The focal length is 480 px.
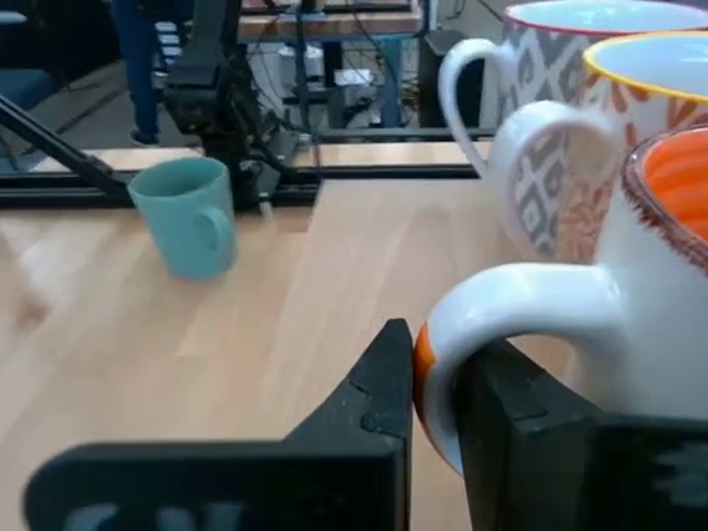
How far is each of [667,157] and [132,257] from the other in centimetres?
52.1

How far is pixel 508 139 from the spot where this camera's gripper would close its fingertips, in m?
0.075

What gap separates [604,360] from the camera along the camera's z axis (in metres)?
0.082

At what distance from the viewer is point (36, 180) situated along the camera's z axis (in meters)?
0.654

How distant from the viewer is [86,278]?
1.626 feet

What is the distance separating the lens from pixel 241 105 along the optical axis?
21.19 inches

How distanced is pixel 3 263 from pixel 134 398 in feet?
0.937

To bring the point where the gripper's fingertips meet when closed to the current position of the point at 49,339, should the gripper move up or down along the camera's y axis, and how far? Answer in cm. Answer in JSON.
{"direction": "down", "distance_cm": 4.7}

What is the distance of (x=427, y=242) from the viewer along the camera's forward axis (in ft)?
0.819

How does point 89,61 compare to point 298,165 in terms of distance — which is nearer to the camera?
point 298,165

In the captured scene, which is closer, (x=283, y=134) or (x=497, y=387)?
(x=497, y=387)

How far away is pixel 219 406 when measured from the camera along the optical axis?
35.5cm

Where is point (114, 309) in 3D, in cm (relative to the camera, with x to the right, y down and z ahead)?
(-22.3, 4.1, 45.1)

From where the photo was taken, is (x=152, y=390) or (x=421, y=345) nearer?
(x=421, y=345)

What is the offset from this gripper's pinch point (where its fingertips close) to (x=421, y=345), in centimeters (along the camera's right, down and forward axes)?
(-0.1, -0.3, -1.7)

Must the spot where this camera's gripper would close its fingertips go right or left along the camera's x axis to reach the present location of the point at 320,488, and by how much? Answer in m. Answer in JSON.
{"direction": "left", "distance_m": 0.017}

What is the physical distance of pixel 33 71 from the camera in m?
2.420

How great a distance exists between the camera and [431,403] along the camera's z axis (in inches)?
3.46

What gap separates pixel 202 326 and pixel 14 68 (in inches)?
119.42

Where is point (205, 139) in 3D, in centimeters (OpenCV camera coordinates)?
(-17.0, -14.5, 55.5)

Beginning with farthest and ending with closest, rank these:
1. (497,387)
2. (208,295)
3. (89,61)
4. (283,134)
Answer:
(89,61) > (283,134) > (208,295) > (497,387)

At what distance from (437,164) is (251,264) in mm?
283

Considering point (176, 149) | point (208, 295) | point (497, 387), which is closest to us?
point (497, 387)

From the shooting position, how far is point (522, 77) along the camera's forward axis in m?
0.206

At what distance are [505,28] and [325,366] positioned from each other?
170mm

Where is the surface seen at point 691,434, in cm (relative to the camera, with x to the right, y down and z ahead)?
(2.5, 1.3, 3.5)

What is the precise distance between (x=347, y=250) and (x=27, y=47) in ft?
10.801
